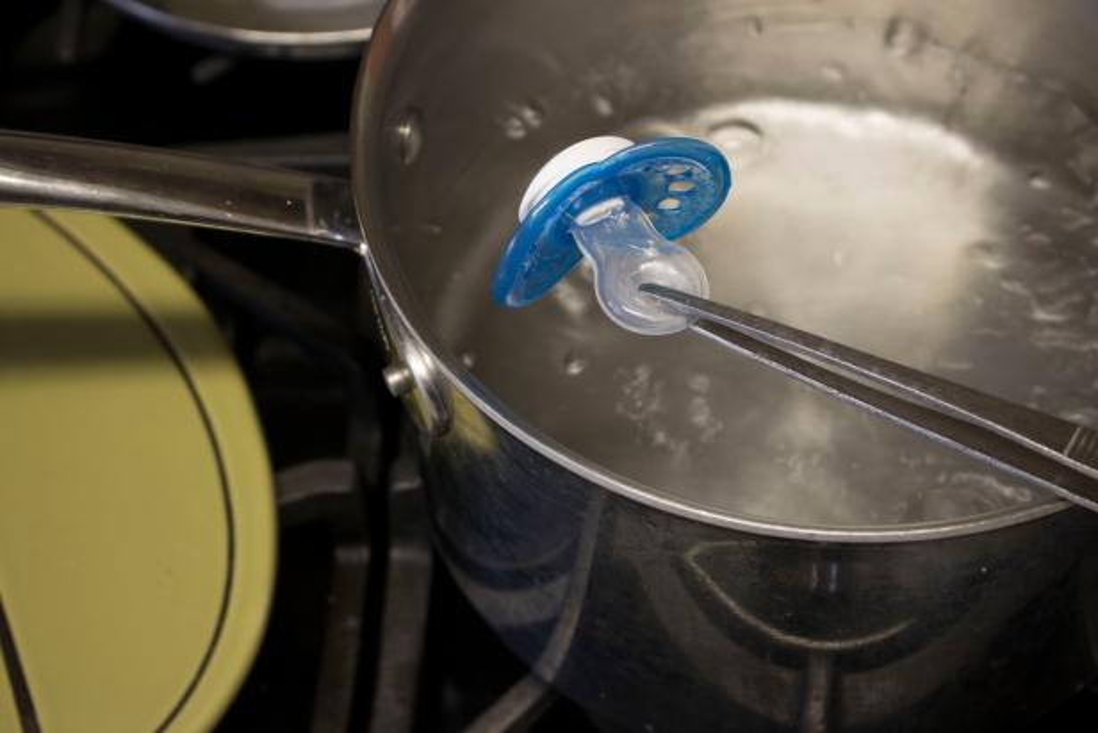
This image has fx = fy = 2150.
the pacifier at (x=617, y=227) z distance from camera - 34.8 cm
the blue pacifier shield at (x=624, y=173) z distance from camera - 33.7 cm
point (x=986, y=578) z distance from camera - 31.4 cm
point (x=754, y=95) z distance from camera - 44.8 cm
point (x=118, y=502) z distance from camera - 38.3 cm
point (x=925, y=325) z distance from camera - 41.2 cm
